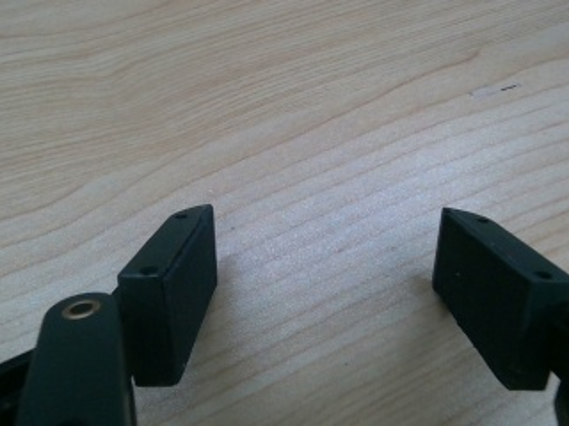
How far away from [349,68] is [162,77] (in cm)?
7.3

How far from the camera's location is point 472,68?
152 mm

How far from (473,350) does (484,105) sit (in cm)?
9.1

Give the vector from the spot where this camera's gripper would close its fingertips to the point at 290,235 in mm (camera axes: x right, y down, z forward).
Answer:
(-10, 0, 5)

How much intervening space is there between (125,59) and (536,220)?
0.161 meters

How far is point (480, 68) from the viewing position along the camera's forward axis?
15.2cm

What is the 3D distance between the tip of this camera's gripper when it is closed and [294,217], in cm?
1.3

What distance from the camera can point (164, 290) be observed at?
2.56 inches

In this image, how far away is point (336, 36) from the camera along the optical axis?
0.531 ft

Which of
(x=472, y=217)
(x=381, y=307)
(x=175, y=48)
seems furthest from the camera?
(x=175, y=48)

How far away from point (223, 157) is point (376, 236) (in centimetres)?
5.7

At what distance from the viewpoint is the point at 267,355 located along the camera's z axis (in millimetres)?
101

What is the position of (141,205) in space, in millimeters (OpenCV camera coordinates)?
(-45, -3, 122)

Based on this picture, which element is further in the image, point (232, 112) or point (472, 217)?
point (232, 112)

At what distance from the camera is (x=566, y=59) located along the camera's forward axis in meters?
0.155

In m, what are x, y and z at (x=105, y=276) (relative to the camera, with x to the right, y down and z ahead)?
(-0.052, 0.018, 0.111)

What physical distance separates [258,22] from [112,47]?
6.2 centimetres

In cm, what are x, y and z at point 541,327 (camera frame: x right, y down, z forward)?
(4.4, 2.0, 6.5)

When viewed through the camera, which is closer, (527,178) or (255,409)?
(255,409)

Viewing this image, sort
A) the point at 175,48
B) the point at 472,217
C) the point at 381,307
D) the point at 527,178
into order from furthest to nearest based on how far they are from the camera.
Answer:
the point at 175,48
the point at 527,178
the point at 381,307
the point at 472,217

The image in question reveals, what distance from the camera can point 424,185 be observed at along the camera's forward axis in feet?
0.413

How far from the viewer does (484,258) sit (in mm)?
74

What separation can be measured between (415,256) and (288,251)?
3.8 centimetres

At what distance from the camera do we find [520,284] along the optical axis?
0.065 metres

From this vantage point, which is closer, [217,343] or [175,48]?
[217,343]

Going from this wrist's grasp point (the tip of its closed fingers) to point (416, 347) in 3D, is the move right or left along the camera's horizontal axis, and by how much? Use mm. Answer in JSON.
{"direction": "right", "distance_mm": 23}

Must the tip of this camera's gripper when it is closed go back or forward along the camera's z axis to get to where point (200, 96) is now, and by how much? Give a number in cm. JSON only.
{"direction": "forward", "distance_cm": 3.2}
